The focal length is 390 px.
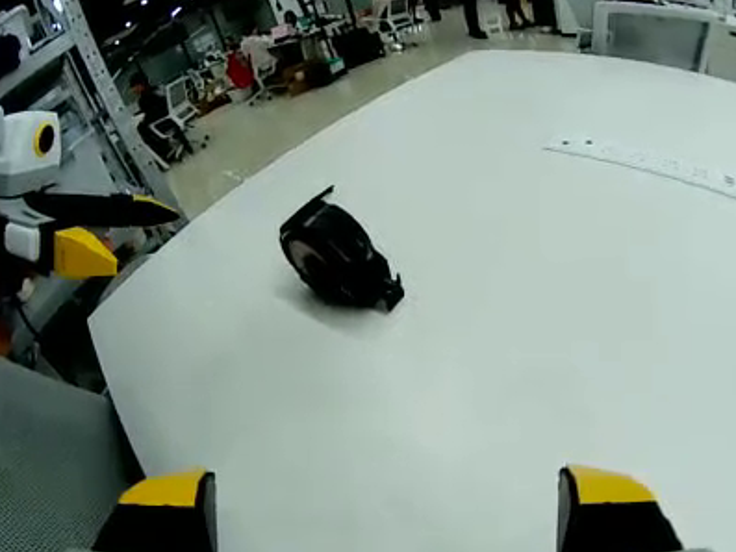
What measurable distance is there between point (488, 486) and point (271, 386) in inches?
7.54

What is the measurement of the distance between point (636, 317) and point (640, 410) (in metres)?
0.08

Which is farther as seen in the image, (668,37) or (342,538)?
(668,37)

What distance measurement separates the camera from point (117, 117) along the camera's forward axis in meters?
0.81

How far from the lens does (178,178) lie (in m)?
3.37

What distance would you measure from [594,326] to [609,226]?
128mm

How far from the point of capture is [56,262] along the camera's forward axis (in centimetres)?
19.7

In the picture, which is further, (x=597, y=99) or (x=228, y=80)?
(x=228, y=80)

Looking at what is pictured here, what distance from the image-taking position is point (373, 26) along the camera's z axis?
4692mm

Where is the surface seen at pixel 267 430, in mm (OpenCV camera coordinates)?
(-79, 119, 281)

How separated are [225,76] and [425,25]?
311.2cm

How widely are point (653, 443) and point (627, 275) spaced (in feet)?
0.50

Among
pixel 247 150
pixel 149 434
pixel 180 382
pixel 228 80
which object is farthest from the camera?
pixel 228 80

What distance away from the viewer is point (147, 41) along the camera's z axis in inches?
177.59

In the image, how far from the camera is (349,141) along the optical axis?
664mm

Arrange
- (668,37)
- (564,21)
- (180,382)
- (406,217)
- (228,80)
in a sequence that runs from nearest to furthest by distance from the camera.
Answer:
(180,382) < (406,217) < (668,37) < (564,21) < (228,80)

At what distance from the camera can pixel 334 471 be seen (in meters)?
0.24

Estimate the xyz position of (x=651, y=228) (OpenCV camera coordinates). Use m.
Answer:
(0.275, -0.049, 0.308)

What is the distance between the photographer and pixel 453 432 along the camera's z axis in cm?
23.9

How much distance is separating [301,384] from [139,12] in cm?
660.2

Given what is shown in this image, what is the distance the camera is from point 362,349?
31.4 cm

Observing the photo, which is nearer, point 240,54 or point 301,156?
point 301,156

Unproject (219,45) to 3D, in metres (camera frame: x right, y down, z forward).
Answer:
(-2.355, -3.607, 5.047)
